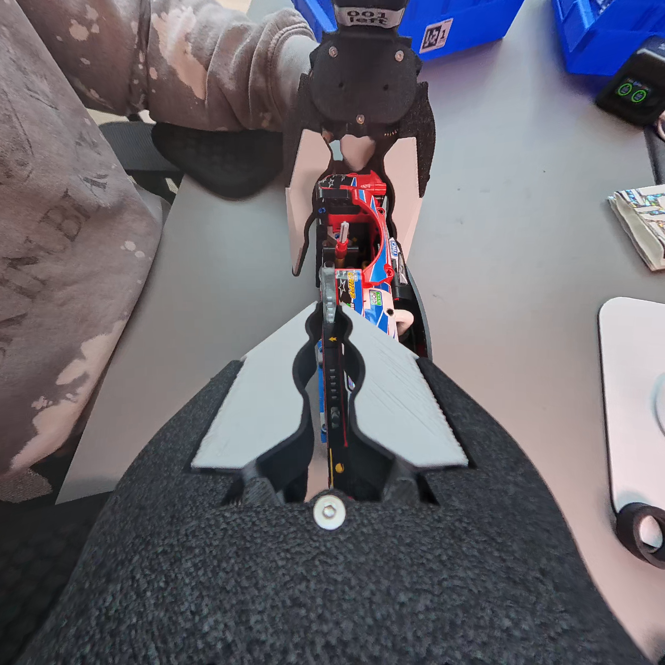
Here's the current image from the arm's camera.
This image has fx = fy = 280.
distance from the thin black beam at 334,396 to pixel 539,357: 25 centimetres
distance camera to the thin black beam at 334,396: 14 centimetres
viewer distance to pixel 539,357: 28 centimetres
